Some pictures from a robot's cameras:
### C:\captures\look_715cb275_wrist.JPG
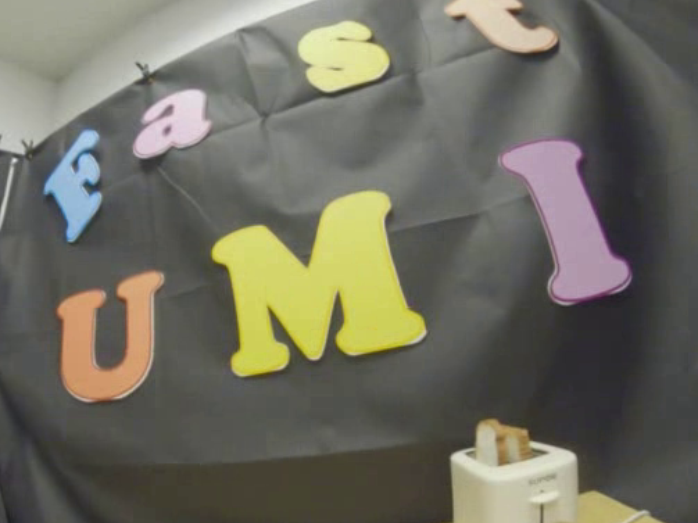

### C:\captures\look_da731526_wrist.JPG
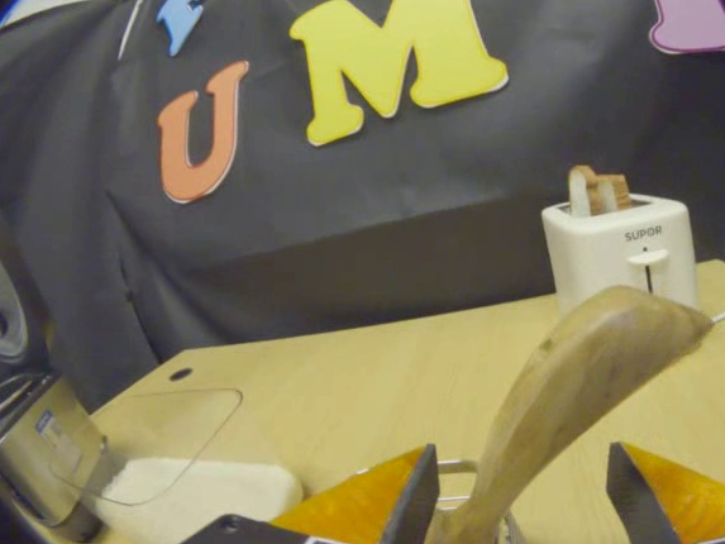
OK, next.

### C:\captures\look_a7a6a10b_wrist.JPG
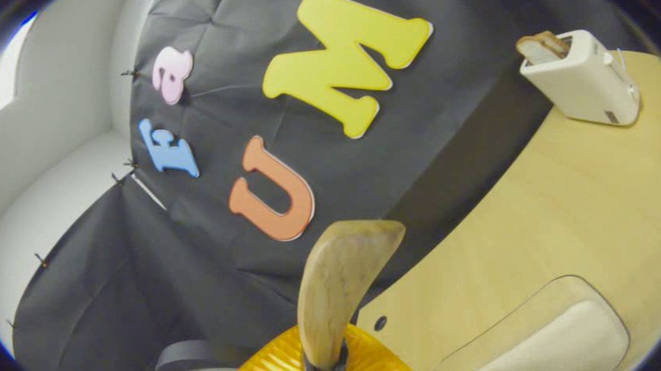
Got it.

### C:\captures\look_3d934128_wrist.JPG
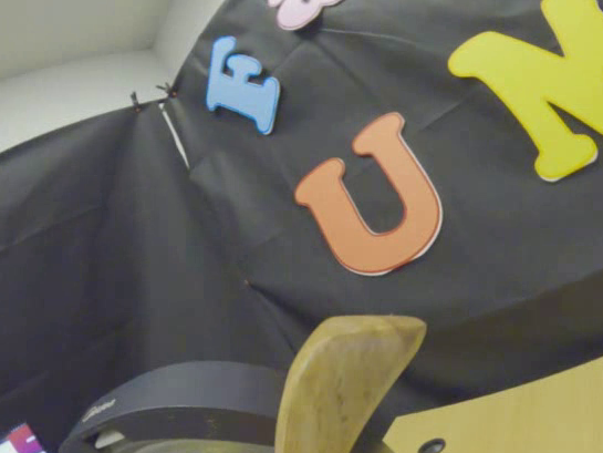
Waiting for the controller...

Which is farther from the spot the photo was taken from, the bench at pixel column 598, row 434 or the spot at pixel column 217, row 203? the spot at pixel column 217, row 203
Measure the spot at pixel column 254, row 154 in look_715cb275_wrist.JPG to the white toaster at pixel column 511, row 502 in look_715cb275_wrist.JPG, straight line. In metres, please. 0.863 metres
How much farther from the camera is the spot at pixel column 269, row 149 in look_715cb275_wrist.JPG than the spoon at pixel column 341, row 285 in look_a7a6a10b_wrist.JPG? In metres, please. 0.874 metres
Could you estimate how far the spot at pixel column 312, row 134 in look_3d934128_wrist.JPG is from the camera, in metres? 0.830 metres
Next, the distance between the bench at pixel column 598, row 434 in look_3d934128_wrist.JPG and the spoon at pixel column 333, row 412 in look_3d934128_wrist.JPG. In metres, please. 0.515 metres
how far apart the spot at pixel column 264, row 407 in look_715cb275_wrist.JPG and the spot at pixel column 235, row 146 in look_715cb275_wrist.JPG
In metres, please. 0.648 metres
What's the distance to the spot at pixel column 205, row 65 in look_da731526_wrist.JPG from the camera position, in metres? 0.814 metres
